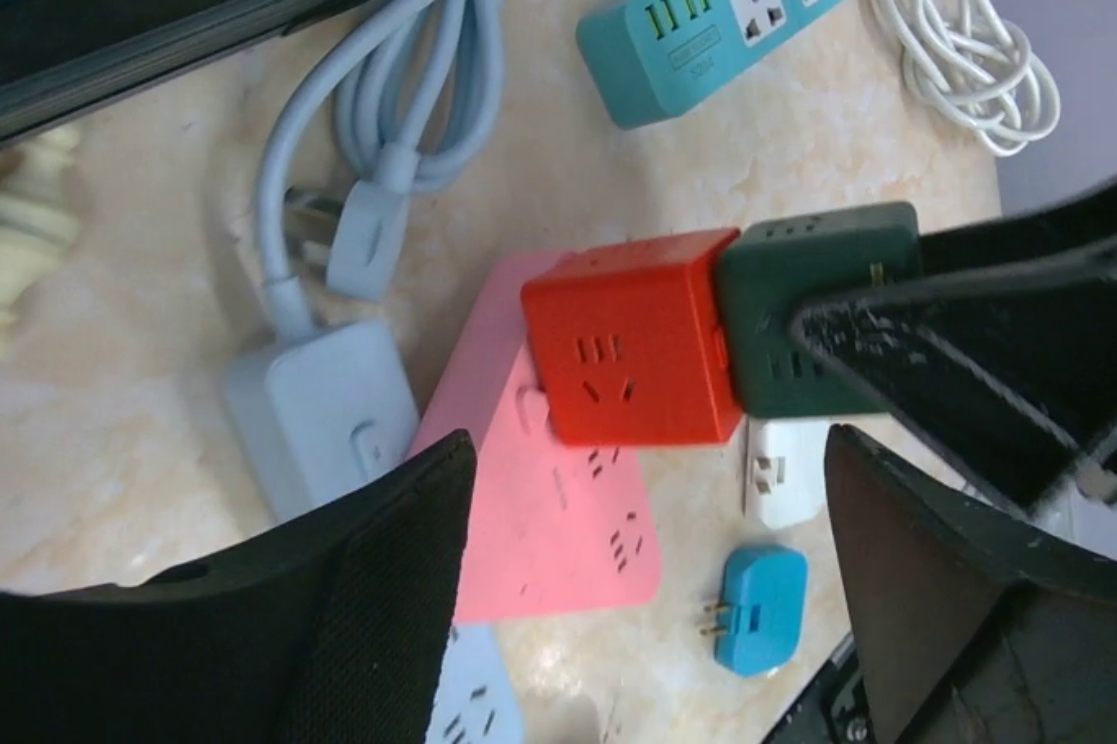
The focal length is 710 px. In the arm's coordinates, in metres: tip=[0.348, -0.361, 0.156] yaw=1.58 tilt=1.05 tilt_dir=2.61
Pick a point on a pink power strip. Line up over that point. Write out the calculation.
Pink power strip: pixel (563, 556)
Spot straight below the gripper: (438, 403)
Error right in the picture: about 0.039 m
Error up in the picture: about -0.054 m
Picture right, in the arm's axes = (cos(yaw), sin(yaw)) = (cos(1.58), sin(1.58)) = (-0.009, 1.000)
Picture up, in the arm's axes = (-sin(yaw), cos(yaw)) = (-1.000, -0.009)
Move = error right * picture right + error up * picture up = 0.039 * (-0.009, 1.000) + (-0.054) * (-1.000, -0.009) = (0.054, 0.039) m
Goal = tip + move = (0.348, -0.361) + (0.054, 0.039) = (0.402, -0.322) m
Distance to move = sqrt(0.054^2 + 0.039^2) = 0.067 m
Lined up already (within 0.02 m)? 0.067 >= 0.02, so no
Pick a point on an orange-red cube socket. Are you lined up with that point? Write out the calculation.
Orange-red cube socket: pixel (625, 339)
Spot straight below the gripper: (438, 403)
Error right in the picture: about 0.036 m
Error up in the picture: about 0.021 m
Picture right, in the arm's axes = (cos(yaw), sin(yaw)) = (cos(1.58), sin(1.58)) = (-0.009, 1.000)
Picture up, in the arm's axes = (-sin(yaw), cos(yaw)) = (-1.000, -0.009)
Move = error right * picture right + error up * picture up = 0.036 * (-0.009, 1.000) + 0.021 * (-1.000, -0.009) = (-0.021, 0.036) m
Goal = tip + move = (0.348, -0.361) + (-0.021, 0.036) = (0.327, -0.325) m
Distance to move = sqrt((-0.021)^2 + 0.036^2) = 0.042 m
Lined up (within 0.02 m)? 0.042 >= 0.02, so no
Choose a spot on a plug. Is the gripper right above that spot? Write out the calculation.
Plug: pixel (761, 604)
Spot straight below the gripper: (438, 403)
Error right in the picture: about 0.192 m
Error up in the picture: about -0.122 m
Picture right, in the arm's axes = (cos(yaw), sin(yaw)) = (cos(1.58), sin(1.58)) = (-0.009, 1.000)
Picture up, in the arm's axes = (-sin(yaw), cos(yaw)) = (-1.000, -0.009)
Move = error right * picture right + error up * picture up = 0.192 * (-0.009, 1.000) + (-0.122) * (-1.000, -0.009) = (0.120, 0.193) m
Goal = tip + move = (0.348, -0.361) + (0.120, 0.193) = (0.468, -0.168) m
Distance to move = sqrt(0.120^2 + 0.193^2) = 0.227 m
Lined up (within 0.02 m)? 0.227 >= 0.02, so no
